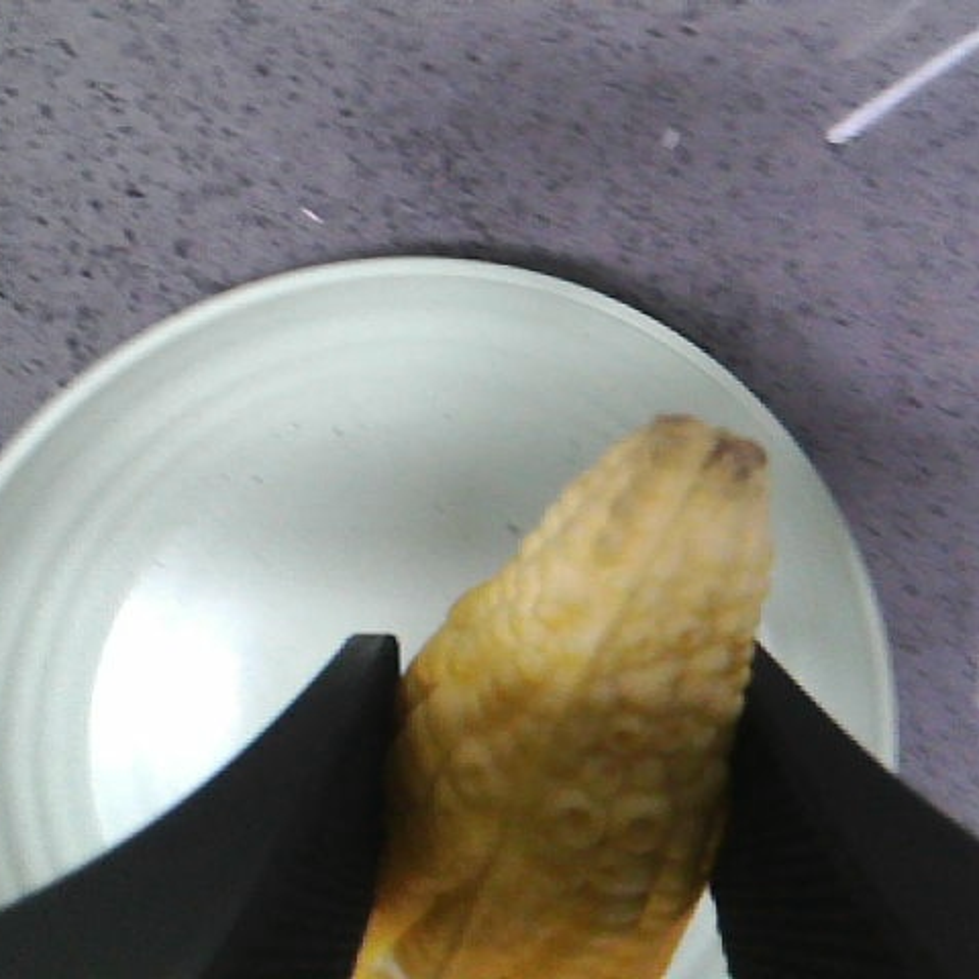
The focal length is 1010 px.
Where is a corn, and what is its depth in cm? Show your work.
Position in the image: (568, 708)
Edges: (407, 676), (731, 737)
Size in pixels = √((731 - 407)² + (737 - 676)²) = 330 px
True size ≈ 3.5 cm
Distance from the camera = focal length · true size / size in pixels = 1010 · 3.5 / 330 = 10.7 cm
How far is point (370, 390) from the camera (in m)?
0.217
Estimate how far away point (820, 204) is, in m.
0.253
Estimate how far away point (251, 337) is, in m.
0.203
